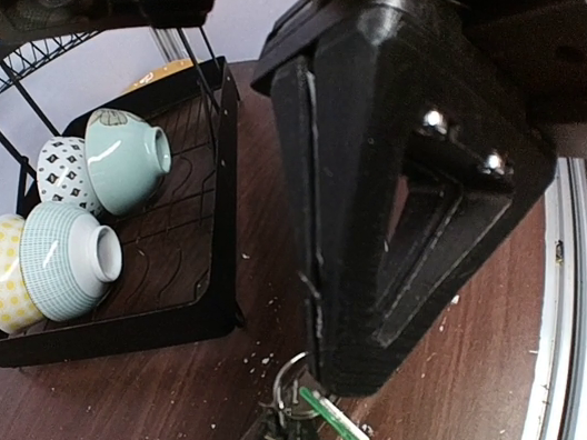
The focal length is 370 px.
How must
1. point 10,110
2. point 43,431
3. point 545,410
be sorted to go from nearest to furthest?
point 545,410 < point 43,431 < point 10,110

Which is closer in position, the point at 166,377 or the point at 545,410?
the point at 545,410

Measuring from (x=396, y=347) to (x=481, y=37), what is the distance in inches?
2.71

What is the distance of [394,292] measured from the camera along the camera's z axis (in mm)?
88

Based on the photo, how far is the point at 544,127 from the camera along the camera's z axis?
7.1 centimetres

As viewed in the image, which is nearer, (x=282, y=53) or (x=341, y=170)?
(x=341, y=170)

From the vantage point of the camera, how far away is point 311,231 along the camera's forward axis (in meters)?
0.077

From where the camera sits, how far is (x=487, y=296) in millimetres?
241

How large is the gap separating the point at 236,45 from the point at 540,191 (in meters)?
0.709

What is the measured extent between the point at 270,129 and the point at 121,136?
0.605ft

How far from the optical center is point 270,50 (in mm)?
103

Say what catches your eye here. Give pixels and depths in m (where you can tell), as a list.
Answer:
- small silver split ring [290,389]
- green key [340,420]
- black tray [151,317]: 0.224 m

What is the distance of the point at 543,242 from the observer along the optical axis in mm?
253

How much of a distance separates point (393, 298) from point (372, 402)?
16.4cm

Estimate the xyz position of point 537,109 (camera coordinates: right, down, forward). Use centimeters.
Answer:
(5.5, -2.6, 7.0)

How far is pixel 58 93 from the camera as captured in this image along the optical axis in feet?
1.795

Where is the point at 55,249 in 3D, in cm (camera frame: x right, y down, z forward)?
(-19.0, 2.2, 25.7)

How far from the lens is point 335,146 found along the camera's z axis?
2.62 inches
